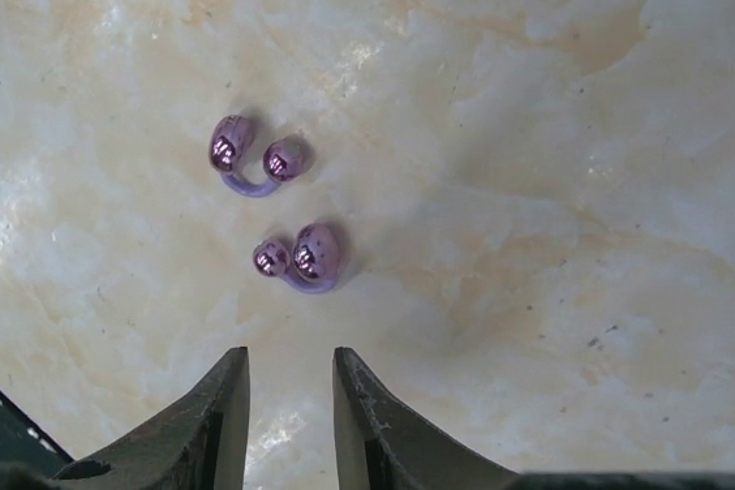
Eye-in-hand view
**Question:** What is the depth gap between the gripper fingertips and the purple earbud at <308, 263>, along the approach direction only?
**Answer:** 38 mm

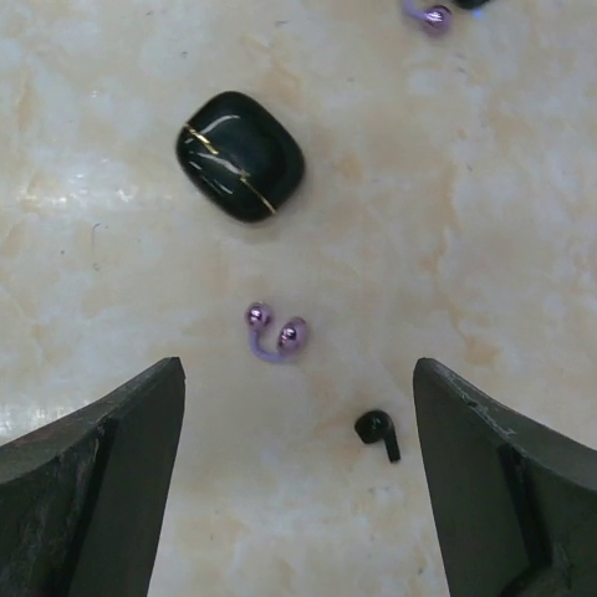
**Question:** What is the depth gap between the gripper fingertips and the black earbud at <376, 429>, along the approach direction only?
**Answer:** 39 mm

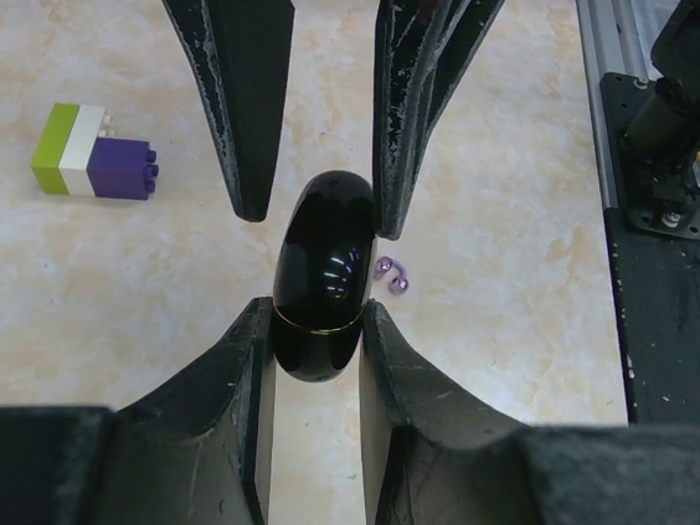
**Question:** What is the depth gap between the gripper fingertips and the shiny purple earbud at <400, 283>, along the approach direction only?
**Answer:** 148 mm

